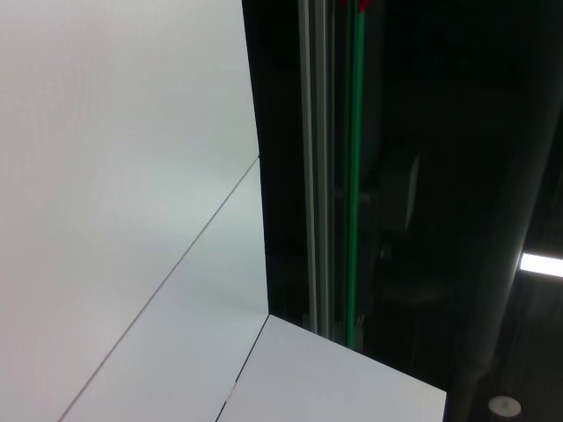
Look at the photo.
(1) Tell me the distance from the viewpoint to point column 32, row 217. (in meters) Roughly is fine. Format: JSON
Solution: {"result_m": 0.4}
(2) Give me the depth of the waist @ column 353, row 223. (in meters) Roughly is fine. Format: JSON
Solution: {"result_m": null}
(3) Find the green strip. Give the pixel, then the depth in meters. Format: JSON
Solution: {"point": [353, 175], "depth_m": 2.5}
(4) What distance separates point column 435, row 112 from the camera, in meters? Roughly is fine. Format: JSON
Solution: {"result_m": 2.3}
